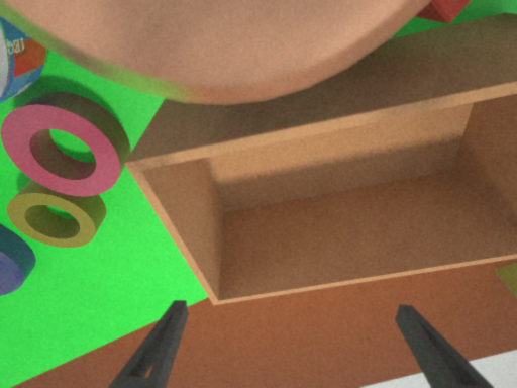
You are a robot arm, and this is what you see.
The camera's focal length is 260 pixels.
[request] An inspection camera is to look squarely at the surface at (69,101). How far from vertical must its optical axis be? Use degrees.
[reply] 90
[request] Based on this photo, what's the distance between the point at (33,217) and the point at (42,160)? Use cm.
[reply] 5.5
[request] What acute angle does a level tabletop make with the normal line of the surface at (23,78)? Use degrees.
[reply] 0
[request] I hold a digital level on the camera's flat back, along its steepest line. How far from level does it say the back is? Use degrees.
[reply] 40
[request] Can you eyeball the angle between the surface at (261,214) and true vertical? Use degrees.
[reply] 0
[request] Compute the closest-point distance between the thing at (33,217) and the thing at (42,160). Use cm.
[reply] 0.4
